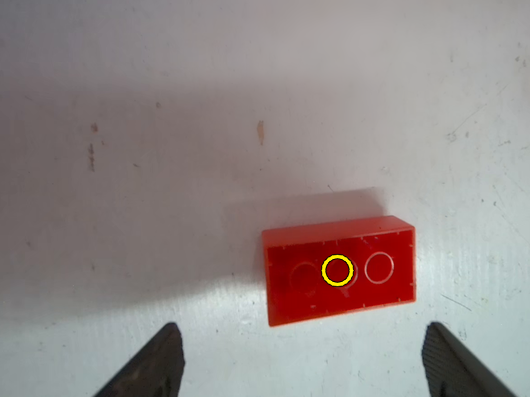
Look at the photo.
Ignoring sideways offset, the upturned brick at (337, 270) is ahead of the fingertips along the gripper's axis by 1.3 inches.
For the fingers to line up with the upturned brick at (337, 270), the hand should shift 0.6 inches to the right.
